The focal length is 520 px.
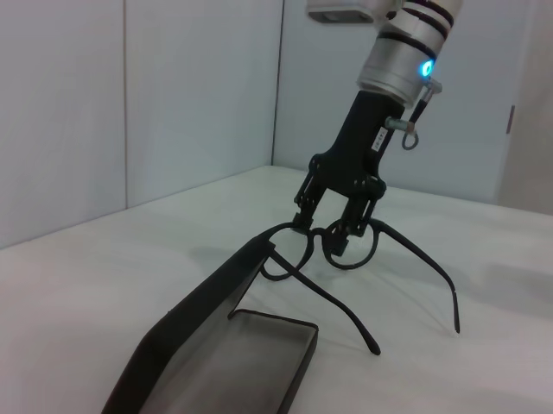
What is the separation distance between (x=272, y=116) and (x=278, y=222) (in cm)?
34.9

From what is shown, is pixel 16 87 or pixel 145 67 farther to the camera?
pixel 145 67

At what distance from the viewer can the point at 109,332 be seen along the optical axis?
39.1 centimetres

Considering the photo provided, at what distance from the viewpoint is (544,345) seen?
422mm

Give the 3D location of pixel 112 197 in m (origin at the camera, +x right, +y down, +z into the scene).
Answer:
(-0.190, -0.015, 0.636)

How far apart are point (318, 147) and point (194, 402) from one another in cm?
69.3

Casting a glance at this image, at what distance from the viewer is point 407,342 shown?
409mm

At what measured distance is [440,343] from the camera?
41.1cm

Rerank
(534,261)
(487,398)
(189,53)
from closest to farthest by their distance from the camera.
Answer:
(487,398) → (534,261) → (189,53)

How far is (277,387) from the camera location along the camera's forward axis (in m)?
0.336

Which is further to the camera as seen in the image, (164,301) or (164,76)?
(164,76)

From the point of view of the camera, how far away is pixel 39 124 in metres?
0.517

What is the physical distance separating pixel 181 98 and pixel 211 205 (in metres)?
0.150

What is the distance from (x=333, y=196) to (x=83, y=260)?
0.424 m

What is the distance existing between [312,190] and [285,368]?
179mm

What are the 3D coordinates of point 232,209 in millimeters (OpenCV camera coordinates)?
(-52, -1, 712)

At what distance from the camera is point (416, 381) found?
360mm

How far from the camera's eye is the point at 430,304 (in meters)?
0.477

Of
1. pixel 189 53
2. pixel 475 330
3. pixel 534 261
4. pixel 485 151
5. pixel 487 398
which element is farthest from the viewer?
pixel 485 151

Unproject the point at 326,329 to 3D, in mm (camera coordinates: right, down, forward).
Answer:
(44, 95, 419)

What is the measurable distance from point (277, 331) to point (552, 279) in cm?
32.9

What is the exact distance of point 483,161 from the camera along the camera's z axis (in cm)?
85.7

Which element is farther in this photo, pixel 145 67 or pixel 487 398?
pixel 145 67
